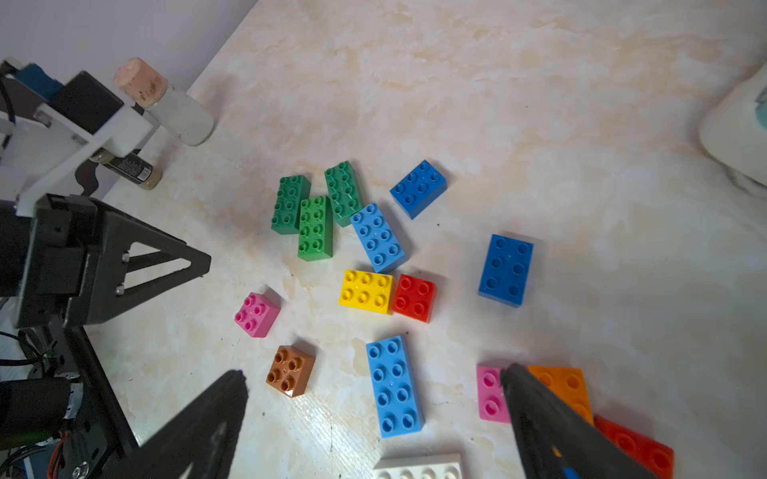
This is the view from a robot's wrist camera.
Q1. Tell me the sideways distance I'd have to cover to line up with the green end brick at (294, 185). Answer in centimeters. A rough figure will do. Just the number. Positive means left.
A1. +10

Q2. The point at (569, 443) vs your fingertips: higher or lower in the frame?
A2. lower

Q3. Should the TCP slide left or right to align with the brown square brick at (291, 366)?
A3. left

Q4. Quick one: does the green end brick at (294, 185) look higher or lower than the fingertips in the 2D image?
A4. higher

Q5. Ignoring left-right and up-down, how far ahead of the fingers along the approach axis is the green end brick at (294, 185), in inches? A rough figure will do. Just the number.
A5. 10

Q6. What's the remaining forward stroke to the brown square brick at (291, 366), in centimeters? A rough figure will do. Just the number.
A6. 11

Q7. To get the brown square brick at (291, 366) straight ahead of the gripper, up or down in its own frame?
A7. down

